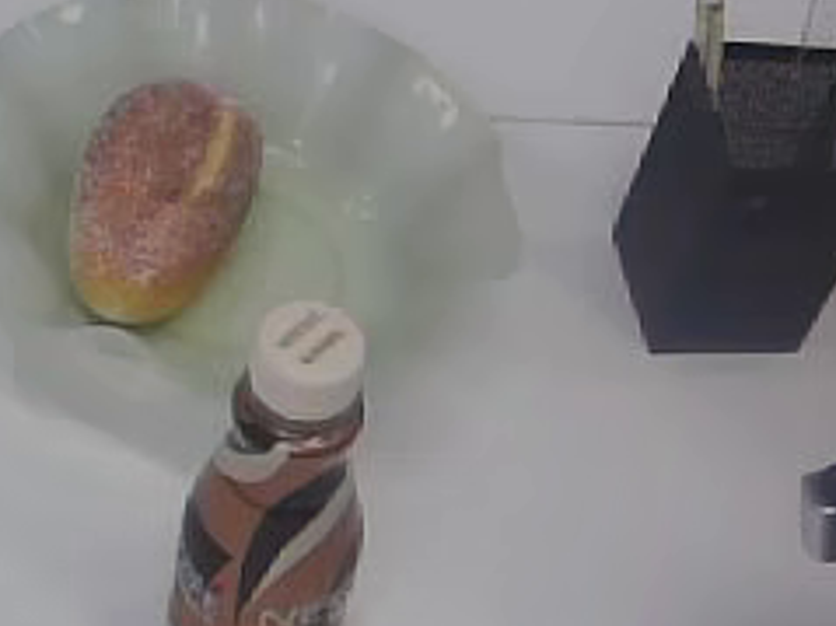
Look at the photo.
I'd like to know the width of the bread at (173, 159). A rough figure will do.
Somewhere near 6 centimeters.
